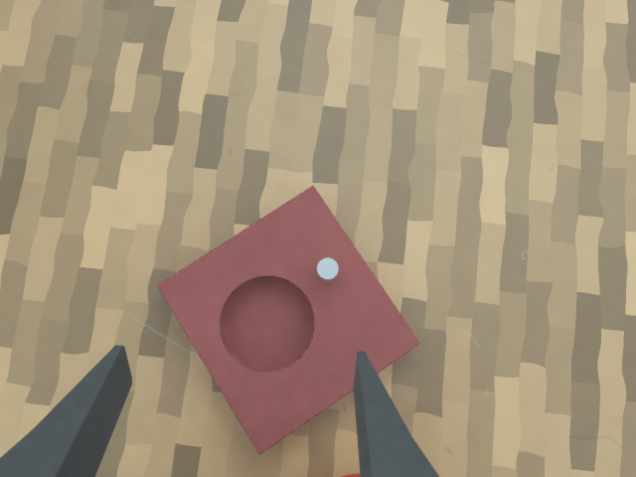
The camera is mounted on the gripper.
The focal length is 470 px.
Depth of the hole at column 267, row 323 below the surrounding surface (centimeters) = 0.8cm
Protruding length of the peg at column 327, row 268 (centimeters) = 1.1cm
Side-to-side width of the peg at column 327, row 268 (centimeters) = 0.8cm
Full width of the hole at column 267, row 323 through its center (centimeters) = 3.6cm
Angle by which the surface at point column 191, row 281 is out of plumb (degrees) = 90 degrees
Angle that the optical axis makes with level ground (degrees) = 81 degrees
